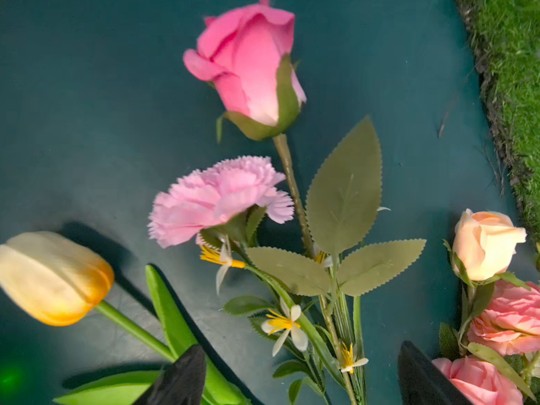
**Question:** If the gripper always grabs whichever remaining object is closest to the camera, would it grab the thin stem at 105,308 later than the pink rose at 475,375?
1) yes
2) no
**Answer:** 2

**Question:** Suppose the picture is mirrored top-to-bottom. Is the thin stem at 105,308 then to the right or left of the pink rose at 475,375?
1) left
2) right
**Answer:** 1

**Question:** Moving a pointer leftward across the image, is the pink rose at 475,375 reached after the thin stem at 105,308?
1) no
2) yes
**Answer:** 1

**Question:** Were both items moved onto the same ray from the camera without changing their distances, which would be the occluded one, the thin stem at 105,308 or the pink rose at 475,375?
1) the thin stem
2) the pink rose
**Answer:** 2

